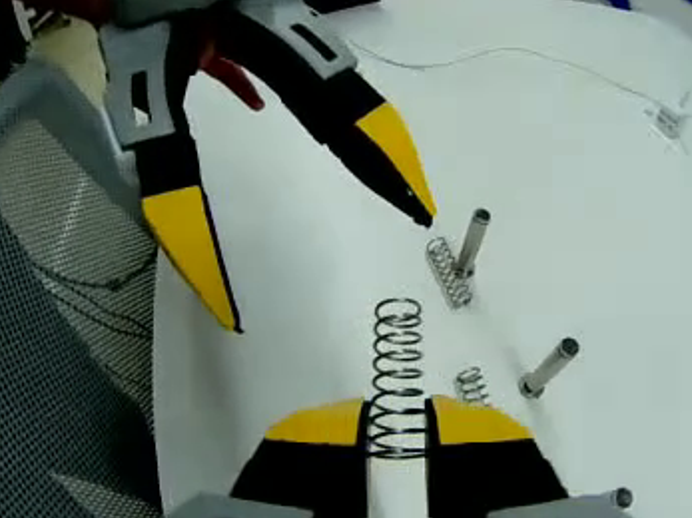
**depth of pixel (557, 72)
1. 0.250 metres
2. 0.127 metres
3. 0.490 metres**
3. 0.490 metres

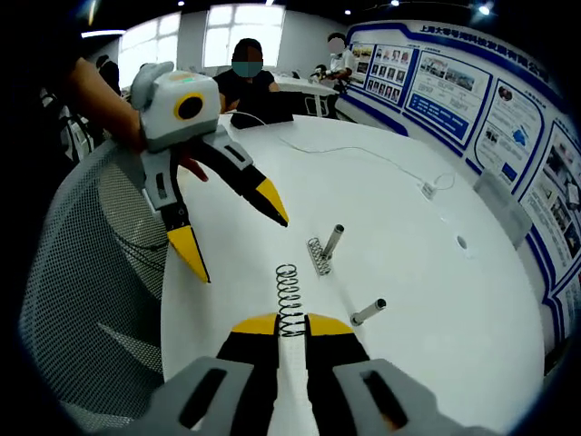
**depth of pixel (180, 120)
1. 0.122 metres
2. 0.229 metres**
1. 0.122 metres

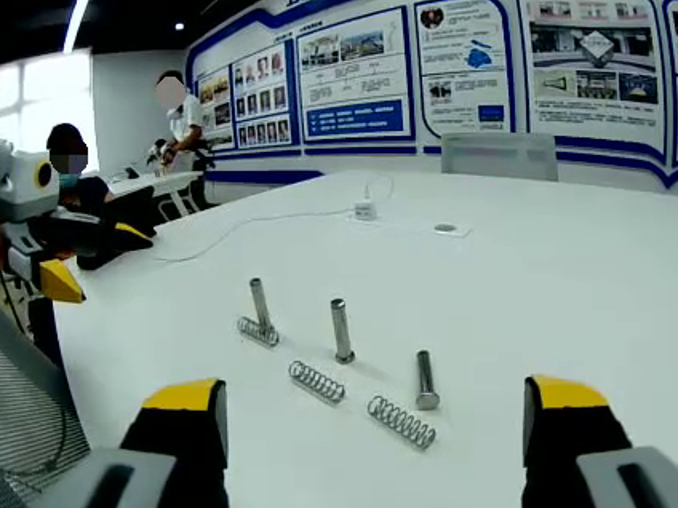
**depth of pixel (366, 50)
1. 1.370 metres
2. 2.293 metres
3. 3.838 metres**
2. 2.293 metres

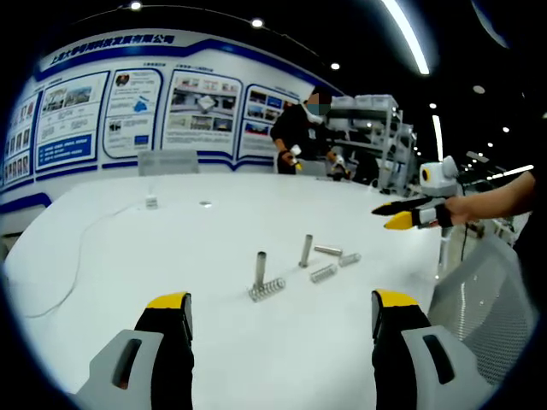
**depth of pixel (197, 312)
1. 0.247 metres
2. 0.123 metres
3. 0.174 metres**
3. 0.174 metres

